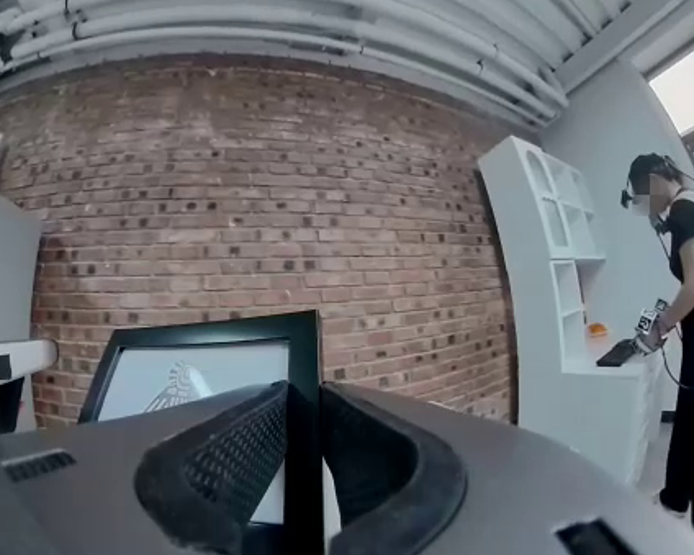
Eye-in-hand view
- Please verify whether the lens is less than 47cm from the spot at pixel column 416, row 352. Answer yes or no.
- No.
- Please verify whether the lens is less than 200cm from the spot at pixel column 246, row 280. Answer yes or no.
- Yes.
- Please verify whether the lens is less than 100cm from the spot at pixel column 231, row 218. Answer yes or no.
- Yes.
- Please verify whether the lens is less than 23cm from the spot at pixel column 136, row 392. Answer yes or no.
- Yes.
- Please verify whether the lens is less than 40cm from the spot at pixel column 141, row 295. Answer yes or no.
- No.
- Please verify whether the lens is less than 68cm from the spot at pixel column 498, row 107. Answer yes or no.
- No.
